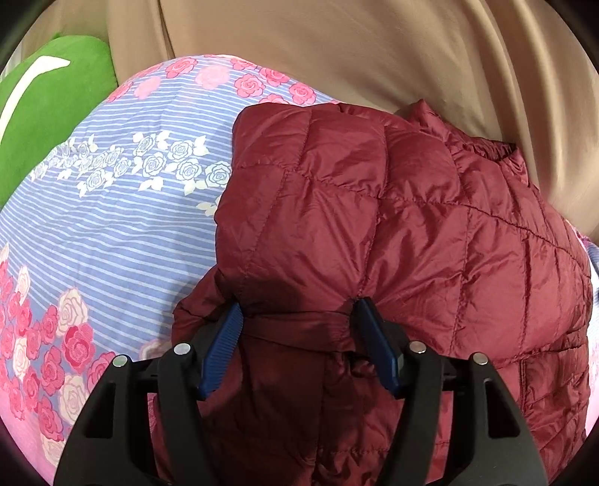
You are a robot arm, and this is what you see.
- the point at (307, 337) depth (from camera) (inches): 4.1
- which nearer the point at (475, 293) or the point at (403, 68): point at (475, 293)
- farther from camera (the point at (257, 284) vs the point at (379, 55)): point at (379, 55)
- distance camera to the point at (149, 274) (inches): 4.2
